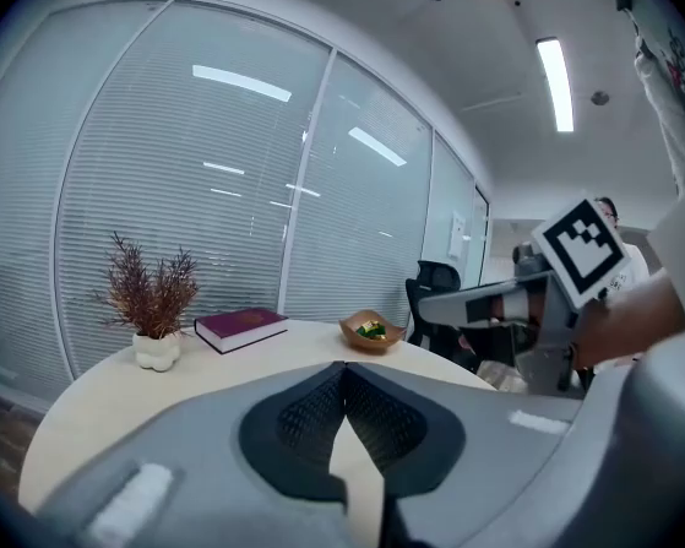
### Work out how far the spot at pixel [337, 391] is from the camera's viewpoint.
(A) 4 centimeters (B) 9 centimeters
B

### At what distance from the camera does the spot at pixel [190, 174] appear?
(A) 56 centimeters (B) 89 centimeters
A

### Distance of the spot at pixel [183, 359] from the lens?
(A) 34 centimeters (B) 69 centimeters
A

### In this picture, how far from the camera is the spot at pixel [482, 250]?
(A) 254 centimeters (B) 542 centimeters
A

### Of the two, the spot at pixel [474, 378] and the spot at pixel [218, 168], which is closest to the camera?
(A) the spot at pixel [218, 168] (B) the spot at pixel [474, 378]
B

